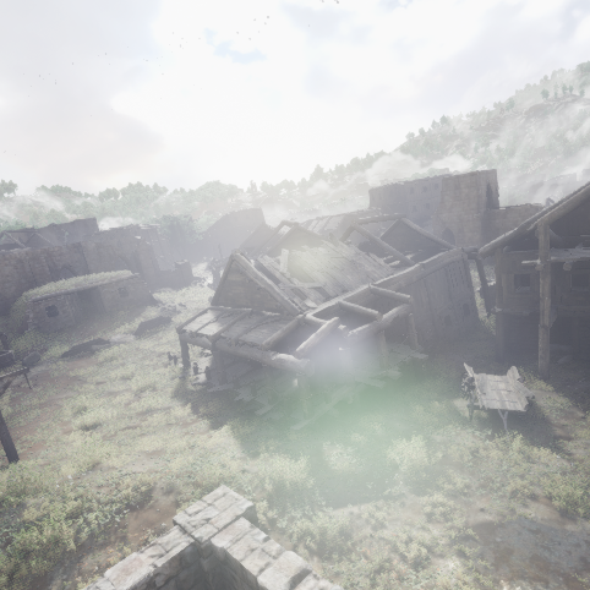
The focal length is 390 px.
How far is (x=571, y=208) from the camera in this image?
14739 mm

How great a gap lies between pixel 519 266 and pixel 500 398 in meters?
7.52

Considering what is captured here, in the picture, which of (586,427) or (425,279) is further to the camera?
(425,279)

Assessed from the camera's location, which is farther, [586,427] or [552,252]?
[552,252]

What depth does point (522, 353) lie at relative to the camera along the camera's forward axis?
2141cm

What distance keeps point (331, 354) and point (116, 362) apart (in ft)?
49.3

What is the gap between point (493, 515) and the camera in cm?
1022

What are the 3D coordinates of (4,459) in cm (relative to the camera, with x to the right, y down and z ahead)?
(-1091, 624, 1550)

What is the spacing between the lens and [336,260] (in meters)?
22.5

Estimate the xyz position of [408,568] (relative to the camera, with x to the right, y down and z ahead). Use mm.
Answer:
(2709, 6495, 9017)

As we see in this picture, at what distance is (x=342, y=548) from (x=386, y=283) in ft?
45.3

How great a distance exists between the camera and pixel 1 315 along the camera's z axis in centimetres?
3610

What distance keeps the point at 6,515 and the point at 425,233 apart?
1013 inches

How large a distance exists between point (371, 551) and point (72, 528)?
26.5 feet

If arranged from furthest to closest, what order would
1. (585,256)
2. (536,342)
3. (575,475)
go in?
(536,342), (585,256), (575,475)

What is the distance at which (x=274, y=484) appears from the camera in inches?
477

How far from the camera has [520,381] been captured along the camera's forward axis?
1549 centimetres

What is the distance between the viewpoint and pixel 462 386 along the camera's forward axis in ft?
55.0

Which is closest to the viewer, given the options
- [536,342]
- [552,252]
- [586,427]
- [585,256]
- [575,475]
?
[575,475]

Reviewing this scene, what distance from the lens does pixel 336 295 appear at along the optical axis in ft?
65.3

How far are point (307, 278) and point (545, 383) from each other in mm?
12116

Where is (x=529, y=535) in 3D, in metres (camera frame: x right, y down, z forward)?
(5.98, 6.12, 9.46)

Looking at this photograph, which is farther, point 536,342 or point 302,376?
point 536,342
